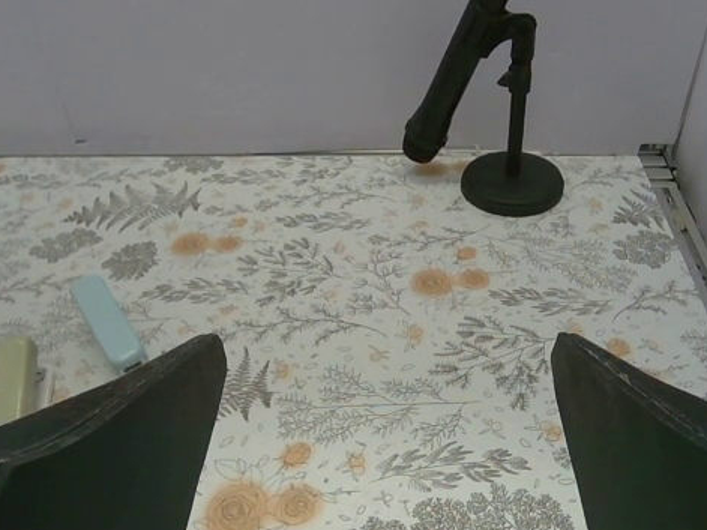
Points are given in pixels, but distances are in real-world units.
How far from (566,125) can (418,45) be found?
209 mm

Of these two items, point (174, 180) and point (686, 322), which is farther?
point (174, 180)

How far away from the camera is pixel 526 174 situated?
65.6cm

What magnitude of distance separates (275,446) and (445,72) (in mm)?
395

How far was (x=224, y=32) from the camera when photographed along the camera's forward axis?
0.71 metres

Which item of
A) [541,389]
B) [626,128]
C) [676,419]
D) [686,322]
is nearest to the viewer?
[676,419]

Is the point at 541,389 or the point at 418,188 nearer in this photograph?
the point at 541,389

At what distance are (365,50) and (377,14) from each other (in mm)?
44

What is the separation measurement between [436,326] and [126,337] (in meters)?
0.26

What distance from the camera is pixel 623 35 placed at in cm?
64.1

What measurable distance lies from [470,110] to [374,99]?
4.71 inches

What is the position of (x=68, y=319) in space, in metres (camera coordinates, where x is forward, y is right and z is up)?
(0.566, -0.266, -0.051)

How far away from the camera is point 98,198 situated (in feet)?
2.37

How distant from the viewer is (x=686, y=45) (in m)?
0.64

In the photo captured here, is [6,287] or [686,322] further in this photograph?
[6,287]

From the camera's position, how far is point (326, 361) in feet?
1.63

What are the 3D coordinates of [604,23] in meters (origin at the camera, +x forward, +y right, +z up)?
(0.636, 0.278, 0.269)

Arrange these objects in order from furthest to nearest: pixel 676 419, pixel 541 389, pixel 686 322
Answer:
pixel 686 322 > pixel 541 389 > pixel 676 419

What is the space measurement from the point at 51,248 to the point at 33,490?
64.9cm

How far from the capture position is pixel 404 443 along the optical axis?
0.43 metres

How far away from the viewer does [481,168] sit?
67.3 cm

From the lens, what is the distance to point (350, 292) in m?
0.56

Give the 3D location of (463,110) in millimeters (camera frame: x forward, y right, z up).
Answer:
(720, 135, 190)
